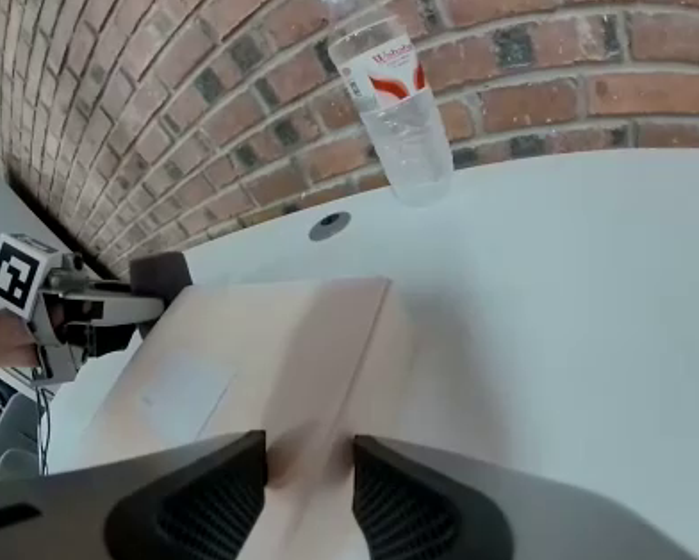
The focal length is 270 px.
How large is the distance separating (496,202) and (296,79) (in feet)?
0.88

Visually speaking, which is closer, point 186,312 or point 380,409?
point 380,409

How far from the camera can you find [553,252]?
17.9cm

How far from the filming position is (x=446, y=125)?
0.968 feet

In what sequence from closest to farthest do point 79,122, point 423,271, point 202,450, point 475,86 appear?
point 202,450
point 423,271
point 475,86
point 79,122

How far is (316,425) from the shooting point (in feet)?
0.33

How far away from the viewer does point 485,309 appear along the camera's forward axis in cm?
17.5

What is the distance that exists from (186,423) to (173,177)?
513 millimetres

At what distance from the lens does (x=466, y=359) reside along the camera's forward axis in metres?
0.16

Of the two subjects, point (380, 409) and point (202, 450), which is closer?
point (202, 450)

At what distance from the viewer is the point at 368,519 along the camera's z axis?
78 mm

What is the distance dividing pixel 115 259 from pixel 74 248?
0.28m

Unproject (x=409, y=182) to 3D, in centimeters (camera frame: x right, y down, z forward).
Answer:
(6.2, -9.9, 27.1)

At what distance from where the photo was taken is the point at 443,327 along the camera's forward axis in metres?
0.18

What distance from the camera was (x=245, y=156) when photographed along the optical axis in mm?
390

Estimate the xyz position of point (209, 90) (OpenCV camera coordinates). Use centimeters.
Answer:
(-18.9, -27.9, 31.4)

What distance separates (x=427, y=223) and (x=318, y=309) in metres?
0.17
